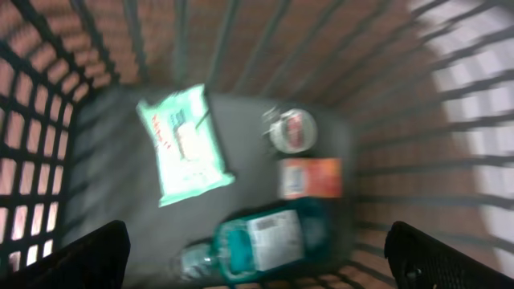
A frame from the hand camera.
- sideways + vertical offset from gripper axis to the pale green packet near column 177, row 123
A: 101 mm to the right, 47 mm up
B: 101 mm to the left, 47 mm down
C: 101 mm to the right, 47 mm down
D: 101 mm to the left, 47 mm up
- B
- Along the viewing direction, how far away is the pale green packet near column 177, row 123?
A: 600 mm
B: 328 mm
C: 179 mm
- B
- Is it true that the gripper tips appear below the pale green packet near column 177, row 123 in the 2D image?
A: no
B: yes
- B
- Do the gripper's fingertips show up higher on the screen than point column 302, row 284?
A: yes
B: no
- A
